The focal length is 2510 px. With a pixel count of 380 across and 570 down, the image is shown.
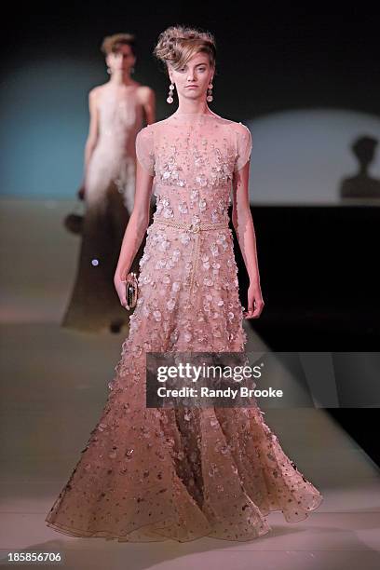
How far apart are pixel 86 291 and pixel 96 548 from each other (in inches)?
58.4

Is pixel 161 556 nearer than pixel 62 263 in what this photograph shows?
Yes

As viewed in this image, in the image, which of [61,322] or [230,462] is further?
[61,322]

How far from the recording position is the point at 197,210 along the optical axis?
802cm

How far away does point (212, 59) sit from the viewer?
26.9ft

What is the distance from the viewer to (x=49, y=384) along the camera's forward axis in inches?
368

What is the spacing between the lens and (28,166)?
8914 mm

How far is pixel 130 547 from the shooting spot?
7816mm

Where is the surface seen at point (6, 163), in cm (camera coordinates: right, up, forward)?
(-65, 43, 890)

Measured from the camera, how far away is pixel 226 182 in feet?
26.4

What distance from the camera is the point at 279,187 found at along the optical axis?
895cm

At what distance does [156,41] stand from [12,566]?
77.2 inches

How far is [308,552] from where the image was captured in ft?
25.4

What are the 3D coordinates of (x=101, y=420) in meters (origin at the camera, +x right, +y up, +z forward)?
(-0.28, -0.43, 7.99)

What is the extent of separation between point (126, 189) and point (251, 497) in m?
1.39

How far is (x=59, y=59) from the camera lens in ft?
28.8

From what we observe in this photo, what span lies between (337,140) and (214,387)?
1241 mm

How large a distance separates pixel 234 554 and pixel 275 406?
1361 mm

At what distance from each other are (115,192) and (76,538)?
1535mm

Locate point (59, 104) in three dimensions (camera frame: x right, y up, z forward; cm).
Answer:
(-46, 64, 887)
